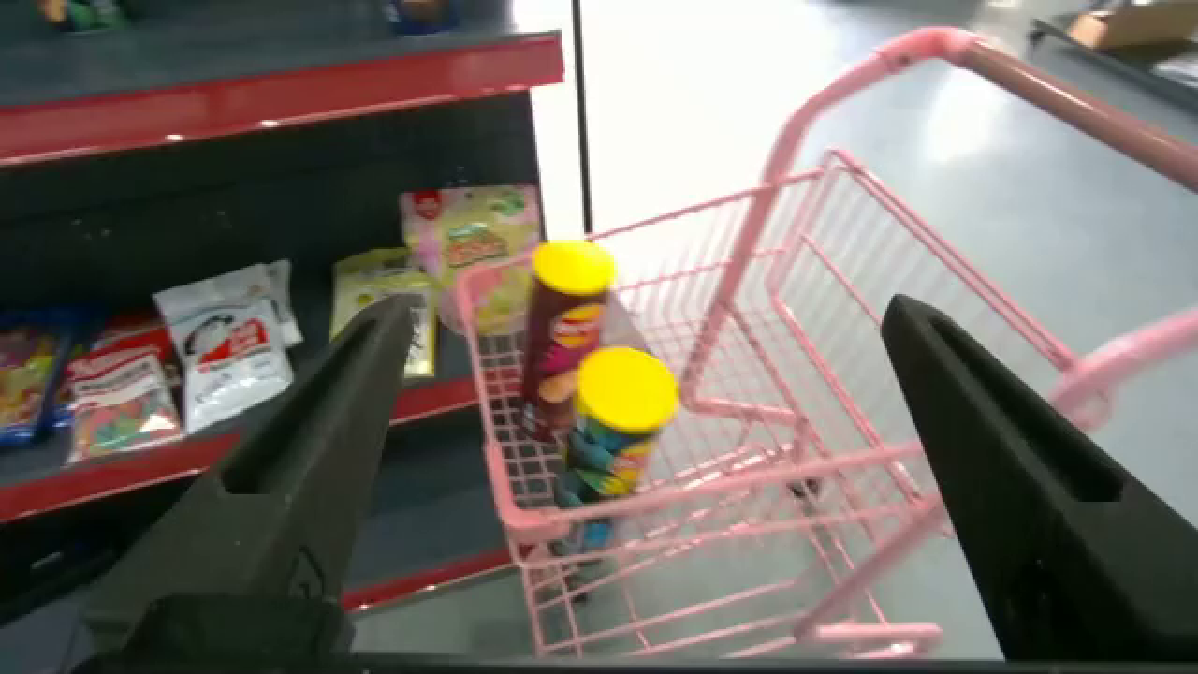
Query: Camera distance of the white snack bag seen at <218, 311>? Tell me briefly.
Result: 812 mm, roughly.
Query: Tell me the width of the can seen at <571, 263> in the real world. Tell me briefly.
Result: 63 mm wide.
Query: 40 mm wide hole, the yellow lid seen at <626, 380> pass or not
(yes/no)
Result: no
